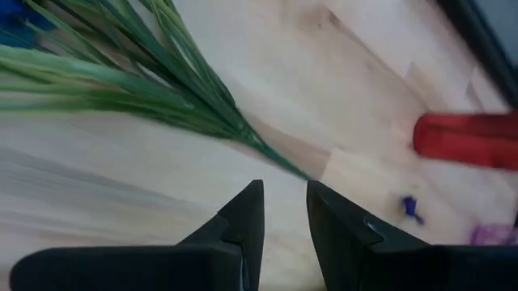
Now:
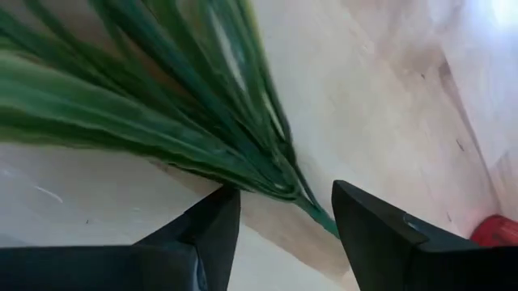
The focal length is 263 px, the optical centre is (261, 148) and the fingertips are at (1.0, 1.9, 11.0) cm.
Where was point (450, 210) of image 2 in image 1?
[385, 115]
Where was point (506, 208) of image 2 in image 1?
[433, 108]
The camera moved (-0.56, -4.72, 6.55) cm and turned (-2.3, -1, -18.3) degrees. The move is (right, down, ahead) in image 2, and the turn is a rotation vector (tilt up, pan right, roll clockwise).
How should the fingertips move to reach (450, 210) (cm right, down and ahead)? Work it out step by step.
In image 1: (385, 115)
Lens distortion: small
Without the rotation = (385, 115) rotated by (2.3, 1, 18.3) degrees = (397, 146)
Parallax in y = 146 - 210 = -64 px
Pixels from centre = 146 - 148 = -2 px
Depth = (focal length × move down - pixels from centre × move ahead) / parallax = (263 × (-4.72) - (-2) × 6.55) / (-64) = (-1241.36 - (-13.1)) / (-64) = -1228.26 / (-64) = 19.2 cm
Right of the camera ≈ 14.0 cm
Down from the camera ≈ 4.6 cm
Offset = (right, down, depth) - fingertips = (14.0, 4.6, 19.2) - (1.0, 1.9, 11.0) = (13.0, 2.7, 8.2) cm
Between the fingers? no
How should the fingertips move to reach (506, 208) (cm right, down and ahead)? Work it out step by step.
In image 1: (433, 108)
Lens distortion: small
Without the rotation = (433, 108) rotated by (2.3, 1, 18.3) degrees = (446, 155)
Parallax in x = 446 - 506 = -60 px
Pixels from centre = 446 - 261 = 185 px
Depth = (focal length × move right - pixels from centre × move ahead) / parallax = (263 × (-0.56) - 185 × 6.55) / (-60) = (-147.28 - 1211.75) / (-60) = -1359.03 / (-60) = 22.7 cm
Right of the camera ≈ 21.4 cm
Down from the camera ≈ 5.3 cm
Offset = (right, down, depth) - fingertips = (21.4, 5.3, 22.7) - (1.0, 1.9, 11.0) = (20.4, 3.4, 11.7) cm
Between the fingers? no
